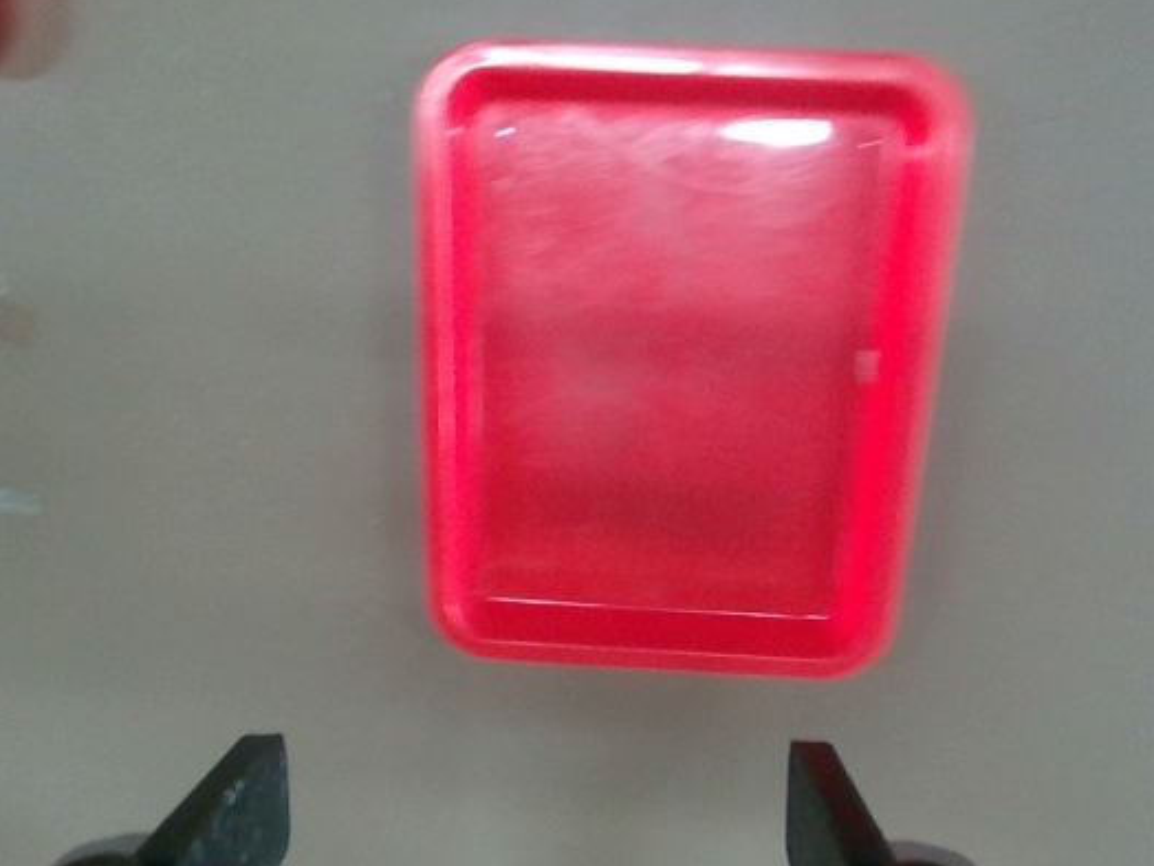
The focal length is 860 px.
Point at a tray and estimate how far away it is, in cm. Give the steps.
Position in the image: (661, 355)
Endpoints: (675, 668), (694, 49)
Span in pixels = √((694 − 675)² + (668 − 49)²) = 619 px
Real span ≈ 33.1 cm
Depth = focal length × real span ÷ span in pixels = 860 × 33.1 ÷ 619 = 46.0 cm
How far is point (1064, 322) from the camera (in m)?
0.456
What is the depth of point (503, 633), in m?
0.501
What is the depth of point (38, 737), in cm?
57.3
